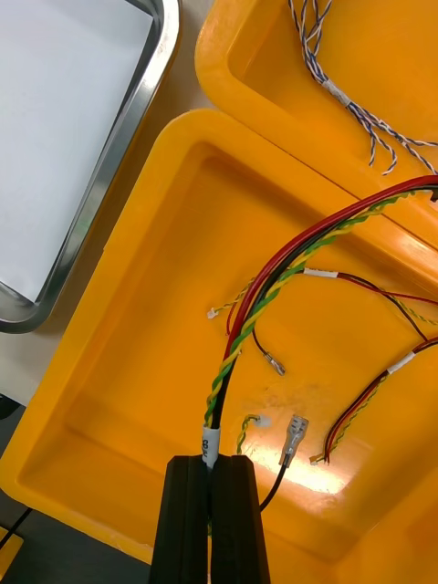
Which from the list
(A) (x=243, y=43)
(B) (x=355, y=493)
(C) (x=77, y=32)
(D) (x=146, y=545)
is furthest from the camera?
(B) (x=355, y=493)

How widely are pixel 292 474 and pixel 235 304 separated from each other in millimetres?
172

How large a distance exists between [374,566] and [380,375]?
182 millimetres

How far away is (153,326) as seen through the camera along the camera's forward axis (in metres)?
0.283

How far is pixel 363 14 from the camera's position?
0.683ft

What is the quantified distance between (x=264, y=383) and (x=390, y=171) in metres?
0.180

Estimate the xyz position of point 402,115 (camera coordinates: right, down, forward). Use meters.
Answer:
(0.120, -0.111, 0.223)

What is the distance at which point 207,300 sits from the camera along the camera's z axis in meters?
0.273

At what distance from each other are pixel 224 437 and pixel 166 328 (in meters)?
0.113

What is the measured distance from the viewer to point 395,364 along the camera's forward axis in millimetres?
277

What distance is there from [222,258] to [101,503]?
0.712 feet

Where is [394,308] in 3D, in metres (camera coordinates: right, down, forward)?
(0.135, 0.013, 0.264)

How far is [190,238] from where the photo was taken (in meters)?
0.259

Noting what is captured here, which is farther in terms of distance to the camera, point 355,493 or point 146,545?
point 355,493

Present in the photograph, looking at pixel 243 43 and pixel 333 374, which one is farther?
pixel 333 374

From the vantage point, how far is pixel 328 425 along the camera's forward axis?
0.989 ft

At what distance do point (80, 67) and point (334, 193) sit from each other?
18.0 cm

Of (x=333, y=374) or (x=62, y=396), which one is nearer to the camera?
(x=62, y=396)

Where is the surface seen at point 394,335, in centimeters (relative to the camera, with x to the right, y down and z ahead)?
(13.9, 3.3, 27.0)

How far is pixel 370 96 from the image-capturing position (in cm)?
22.1

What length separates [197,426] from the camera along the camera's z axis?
1.023ft

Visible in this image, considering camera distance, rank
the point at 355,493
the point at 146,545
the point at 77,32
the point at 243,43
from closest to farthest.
the point at 243,43 < the point at 77,32 < the point at 146,545 < the point at 355,493

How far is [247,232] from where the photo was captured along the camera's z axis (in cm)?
25.5
